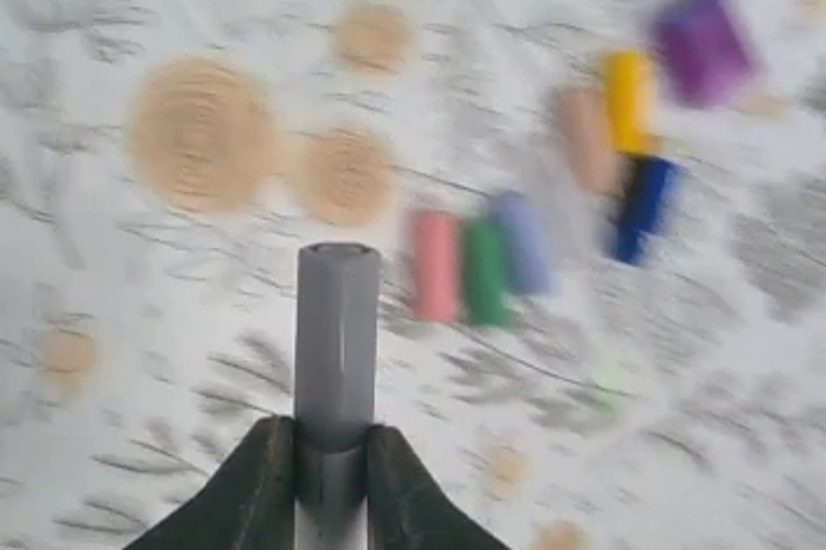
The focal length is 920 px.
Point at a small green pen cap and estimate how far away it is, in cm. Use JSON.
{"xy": [483, 235], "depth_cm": 26.3}
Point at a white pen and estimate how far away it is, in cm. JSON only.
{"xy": [338, 275], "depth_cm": 13.1}
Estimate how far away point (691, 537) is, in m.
0.322
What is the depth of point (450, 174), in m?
0.267
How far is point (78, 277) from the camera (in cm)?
23.2
